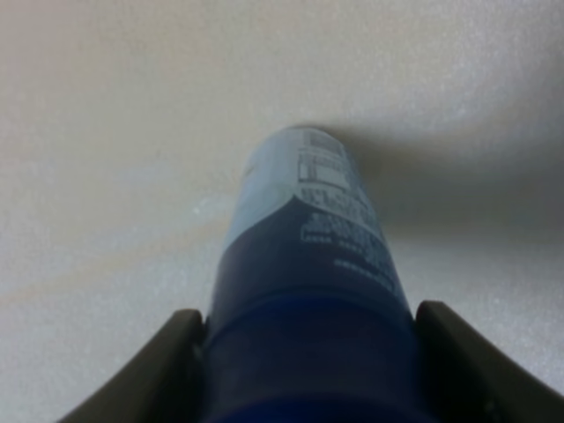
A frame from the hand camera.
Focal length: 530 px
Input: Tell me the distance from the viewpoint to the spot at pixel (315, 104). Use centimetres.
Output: 23.5 centimeters.
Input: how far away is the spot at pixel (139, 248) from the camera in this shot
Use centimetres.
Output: 26.1 centimeters.
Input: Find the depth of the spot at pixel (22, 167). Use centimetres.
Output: 24.9 centimeters.
